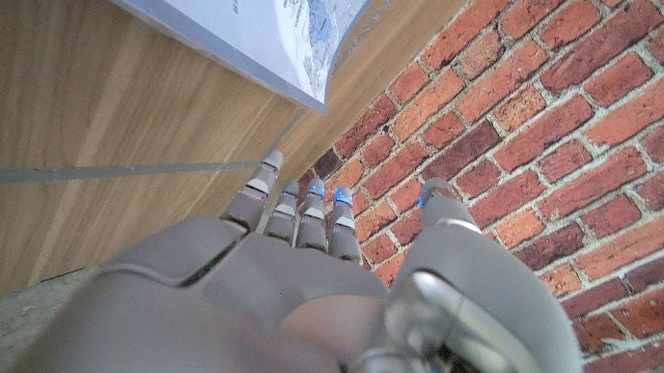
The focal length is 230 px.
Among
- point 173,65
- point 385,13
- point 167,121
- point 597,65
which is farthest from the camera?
point 597,65

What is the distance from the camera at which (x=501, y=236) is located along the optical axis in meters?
0.542

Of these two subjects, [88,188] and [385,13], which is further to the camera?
[385,13]

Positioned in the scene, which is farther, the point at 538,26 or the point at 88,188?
the point at 538,26

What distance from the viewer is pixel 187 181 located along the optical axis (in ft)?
1.173

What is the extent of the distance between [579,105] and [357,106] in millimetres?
448

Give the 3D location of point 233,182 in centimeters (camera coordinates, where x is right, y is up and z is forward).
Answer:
(-20.2, 2.2, 45.6)

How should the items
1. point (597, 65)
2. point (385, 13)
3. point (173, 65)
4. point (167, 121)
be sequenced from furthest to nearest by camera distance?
point (597, 65) → point (385, 13) → point (167, 121) → point (173, 65)

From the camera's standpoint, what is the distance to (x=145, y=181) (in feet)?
0.986

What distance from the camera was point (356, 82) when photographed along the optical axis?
46.4 cm

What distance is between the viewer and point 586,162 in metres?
0.470

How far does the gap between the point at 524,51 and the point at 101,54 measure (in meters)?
0.669

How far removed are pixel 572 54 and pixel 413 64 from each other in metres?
0.299

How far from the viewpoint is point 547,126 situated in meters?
0.484

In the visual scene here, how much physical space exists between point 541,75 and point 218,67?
1.978 ft

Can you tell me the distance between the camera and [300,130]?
0.466 m

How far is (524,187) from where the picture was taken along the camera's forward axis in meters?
0.512

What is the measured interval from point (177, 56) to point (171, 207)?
26.2 cm

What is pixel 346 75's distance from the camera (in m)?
0.418

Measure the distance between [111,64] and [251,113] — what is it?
0.161 m

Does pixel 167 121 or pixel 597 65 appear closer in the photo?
pixel 167 121

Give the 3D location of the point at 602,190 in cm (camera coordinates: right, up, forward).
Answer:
(54.0, 0.9, 46.9)

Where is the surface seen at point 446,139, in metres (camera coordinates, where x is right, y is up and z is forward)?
(0.264, 0.123, 0.553)
